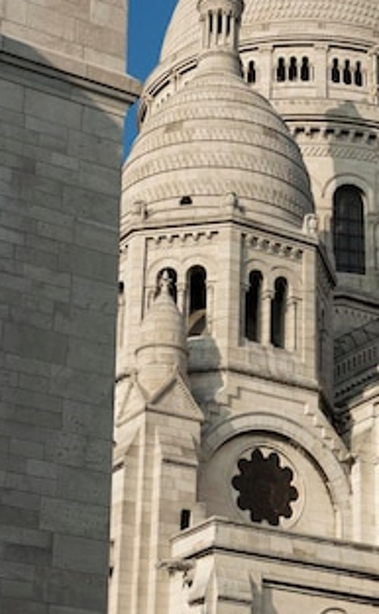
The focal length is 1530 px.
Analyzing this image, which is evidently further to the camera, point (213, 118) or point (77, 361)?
point (213, 118)

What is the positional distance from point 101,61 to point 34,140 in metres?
1.77

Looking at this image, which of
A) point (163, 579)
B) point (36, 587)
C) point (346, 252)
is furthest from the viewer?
point (346, 252)

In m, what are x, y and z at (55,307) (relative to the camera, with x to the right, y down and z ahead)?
(-1.79, 0.00, 20.54)

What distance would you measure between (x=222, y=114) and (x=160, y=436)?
12.5 metres

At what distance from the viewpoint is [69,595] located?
63.6 feet

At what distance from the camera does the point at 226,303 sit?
4406cm

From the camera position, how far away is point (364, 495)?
143 ft

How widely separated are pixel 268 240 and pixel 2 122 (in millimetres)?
25111

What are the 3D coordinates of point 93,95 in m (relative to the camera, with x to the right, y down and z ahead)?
(-1.38, -3.04, 21.86)

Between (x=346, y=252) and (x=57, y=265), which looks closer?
(x=57, y=265)

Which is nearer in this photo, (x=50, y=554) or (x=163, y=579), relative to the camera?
(x=50, y=554)

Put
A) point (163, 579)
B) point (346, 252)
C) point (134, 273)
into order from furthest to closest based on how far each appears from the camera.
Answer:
point (346, 252)
point (134, 273)
point (163, 579)

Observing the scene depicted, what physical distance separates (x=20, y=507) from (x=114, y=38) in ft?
23.6

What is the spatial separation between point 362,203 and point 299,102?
4565 mm

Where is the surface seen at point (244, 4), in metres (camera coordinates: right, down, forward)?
(2.10, -11.56, 58.13)

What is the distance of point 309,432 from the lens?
44.3 metres

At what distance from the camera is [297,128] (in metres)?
57.3

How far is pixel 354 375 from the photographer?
163 ft

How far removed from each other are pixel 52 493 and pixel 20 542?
79 centimetres

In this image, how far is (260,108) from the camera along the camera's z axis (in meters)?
49.5

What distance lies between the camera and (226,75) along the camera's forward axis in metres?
50.6

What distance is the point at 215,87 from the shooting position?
4948cm
